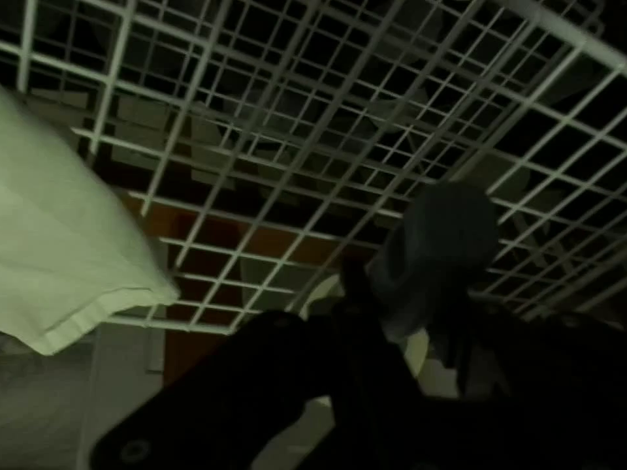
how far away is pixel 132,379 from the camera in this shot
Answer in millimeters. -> 1374
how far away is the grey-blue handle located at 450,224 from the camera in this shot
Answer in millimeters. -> 124
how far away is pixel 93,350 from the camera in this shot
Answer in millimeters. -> 1384
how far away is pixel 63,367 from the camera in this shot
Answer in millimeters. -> 1365
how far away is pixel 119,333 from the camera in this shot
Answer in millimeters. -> 1394
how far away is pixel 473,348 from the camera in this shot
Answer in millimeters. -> 117
